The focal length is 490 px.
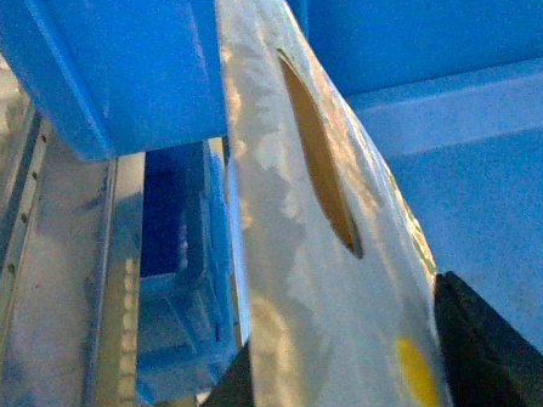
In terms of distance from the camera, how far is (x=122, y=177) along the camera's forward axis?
0.972 ft

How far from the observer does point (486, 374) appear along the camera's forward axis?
0.242 feet

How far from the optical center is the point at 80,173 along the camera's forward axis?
0.841 feet

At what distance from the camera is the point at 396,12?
21.9 cm

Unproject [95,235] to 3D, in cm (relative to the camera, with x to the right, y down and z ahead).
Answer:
(-9.1, 1.6, 27.0)

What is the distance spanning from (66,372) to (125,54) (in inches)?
5.72

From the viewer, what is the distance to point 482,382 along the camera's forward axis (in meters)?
0.075

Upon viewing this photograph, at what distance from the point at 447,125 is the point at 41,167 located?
8.30 inches

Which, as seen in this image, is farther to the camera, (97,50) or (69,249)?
(69,249)

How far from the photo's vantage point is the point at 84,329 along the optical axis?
0.251 m

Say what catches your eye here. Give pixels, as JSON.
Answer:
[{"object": "gift bag", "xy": [318, 280]}]

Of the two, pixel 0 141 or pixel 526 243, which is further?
pixel 0 141

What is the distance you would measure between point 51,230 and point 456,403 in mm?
238

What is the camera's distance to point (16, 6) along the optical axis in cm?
18.5

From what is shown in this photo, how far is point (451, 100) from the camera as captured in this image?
0.249 meters

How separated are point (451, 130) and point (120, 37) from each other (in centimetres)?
16.9

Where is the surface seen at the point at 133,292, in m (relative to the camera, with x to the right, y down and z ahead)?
(-0.071, 0.046, 0.267)

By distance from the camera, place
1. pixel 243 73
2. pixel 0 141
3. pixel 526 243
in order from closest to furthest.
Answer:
1. pixel 243 73
2. pixel 526 243
3. pixel 0 141
